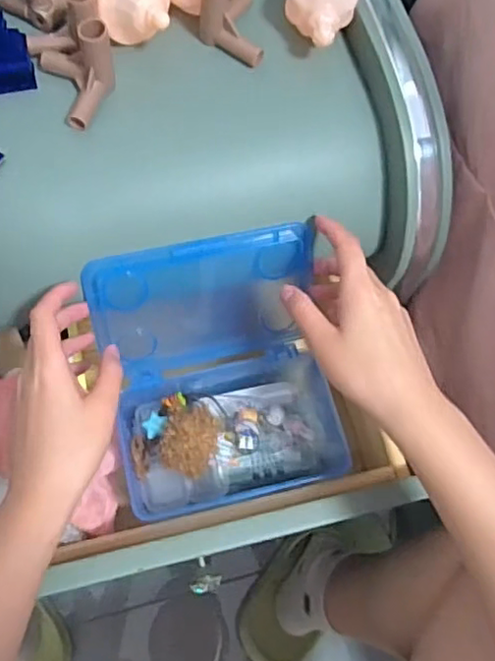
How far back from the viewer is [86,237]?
427 millimetres

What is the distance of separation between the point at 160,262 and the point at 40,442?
15.1 centimetres

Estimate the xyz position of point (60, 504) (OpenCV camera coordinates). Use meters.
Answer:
(-0.103, 0.095, 0.340)

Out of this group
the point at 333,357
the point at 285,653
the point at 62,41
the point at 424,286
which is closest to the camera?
the point at 333,357

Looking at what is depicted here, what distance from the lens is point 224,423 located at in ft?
1.63

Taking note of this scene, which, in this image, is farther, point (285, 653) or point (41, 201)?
point (285, 653)

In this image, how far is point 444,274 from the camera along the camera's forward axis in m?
0.51

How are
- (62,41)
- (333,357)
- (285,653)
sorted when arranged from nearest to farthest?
(333,357) < (62,41) < (285,653)

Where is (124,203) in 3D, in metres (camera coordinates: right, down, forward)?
(-0.089, -0.091, 0.433)

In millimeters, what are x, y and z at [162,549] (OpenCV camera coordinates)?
(-58, 146, 421)

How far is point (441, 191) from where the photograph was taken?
44.2 centimetres

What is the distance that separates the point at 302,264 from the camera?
0.46 m

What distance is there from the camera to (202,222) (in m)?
0.46

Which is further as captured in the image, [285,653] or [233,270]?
[285,653]

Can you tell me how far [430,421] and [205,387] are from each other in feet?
0.72

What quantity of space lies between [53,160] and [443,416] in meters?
0.29

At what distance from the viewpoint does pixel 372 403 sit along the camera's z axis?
0.36 meters

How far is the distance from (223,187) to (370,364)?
177 mm

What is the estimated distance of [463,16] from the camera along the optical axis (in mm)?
435

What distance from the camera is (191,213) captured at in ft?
1.48

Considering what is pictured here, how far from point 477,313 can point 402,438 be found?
0.17 m

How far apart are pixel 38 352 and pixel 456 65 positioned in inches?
14.21
